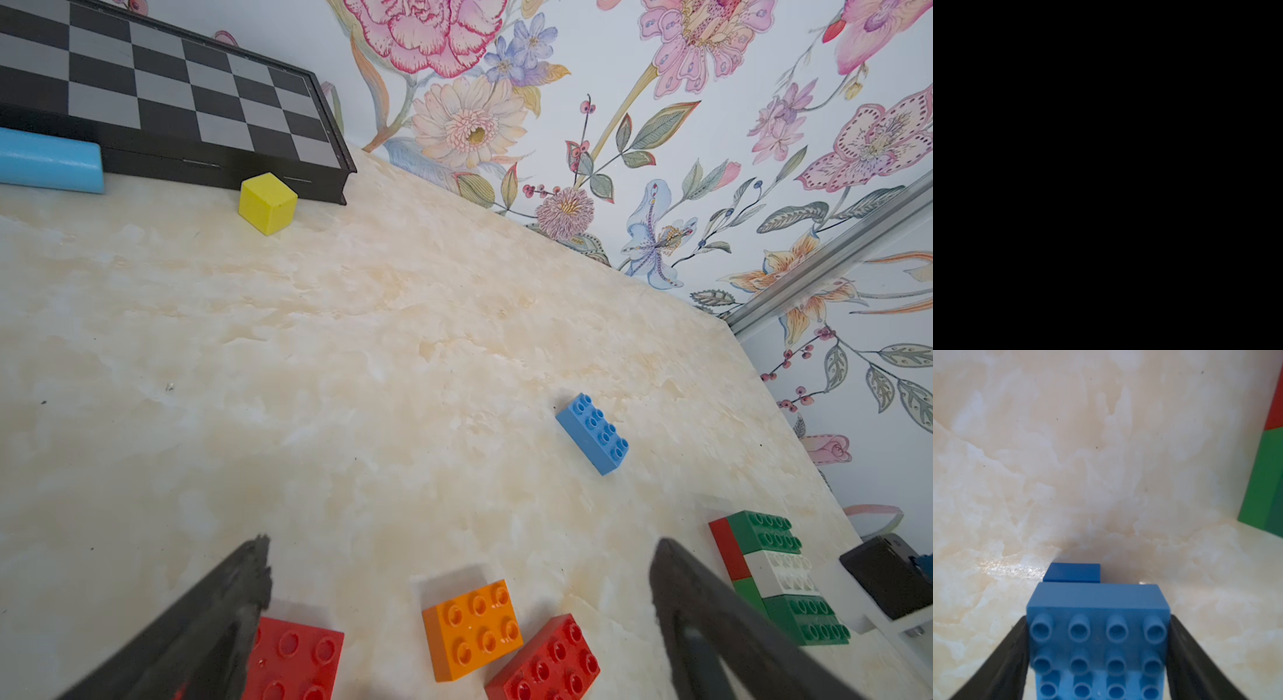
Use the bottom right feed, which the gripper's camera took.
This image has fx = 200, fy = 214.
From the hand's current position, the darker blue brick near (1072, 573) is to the left.
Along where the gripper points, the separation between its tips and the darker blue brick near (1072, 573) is 2.4 cm.
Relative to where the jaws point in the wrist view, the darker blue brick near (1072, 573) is 1.3 cm up.
